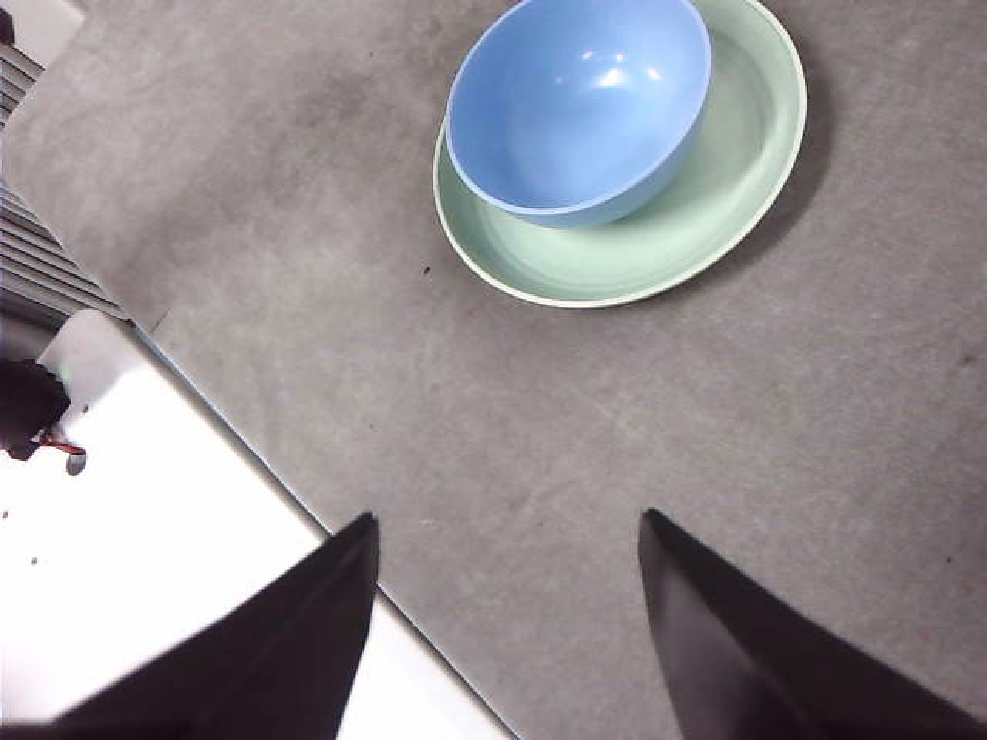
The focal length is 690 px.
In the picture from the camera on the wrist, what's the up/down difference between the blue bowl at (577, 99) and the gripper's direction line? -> 0.07 meters up.
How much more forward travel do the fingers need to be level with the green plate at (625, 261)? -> About 0.26 meters.
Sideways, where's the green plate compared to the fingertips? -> 0.06 meters to the right.
